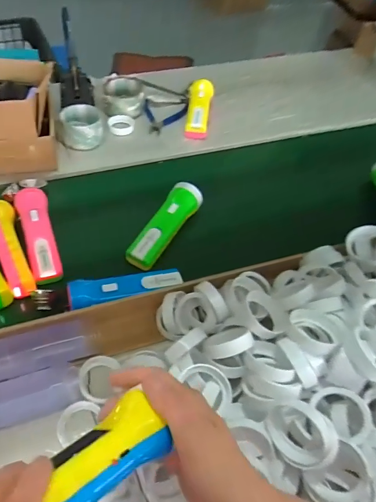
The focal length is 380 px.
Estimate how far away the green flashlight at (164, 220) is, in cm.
58.1
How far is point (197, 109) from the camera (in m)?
0.772
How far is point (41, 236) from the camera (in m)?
0.546
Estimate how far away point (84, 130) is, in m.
0.714
